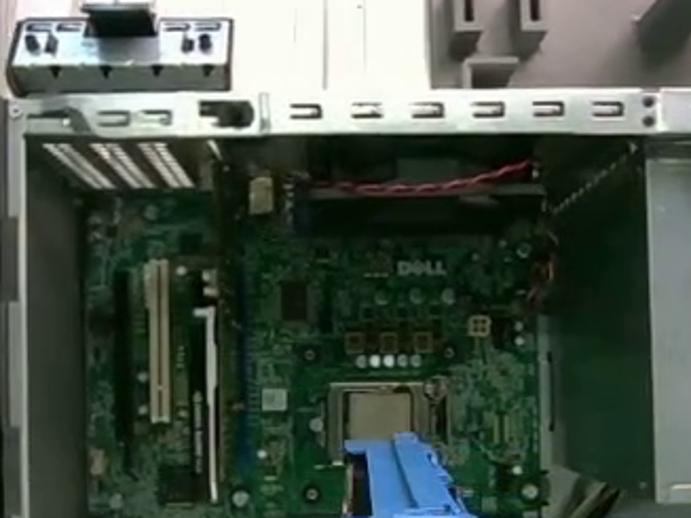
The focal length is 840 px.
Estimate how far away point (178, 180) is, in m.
0.423
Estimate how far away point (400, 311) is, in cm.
45.4
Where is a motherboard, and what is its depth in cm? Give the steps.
Pixel: (263, 335)
Endpoints: (89, 399), (537, 387)
Apparent span = sqrt((537 - 89)^2 + (399 - 387)^2) = 448 px
Physical span: about 24.2 cm
Depth = focal length * physical span / apparent span = 840 * 24.2 / 448 = 45.4 cm
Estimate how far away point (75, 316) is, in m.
0.421
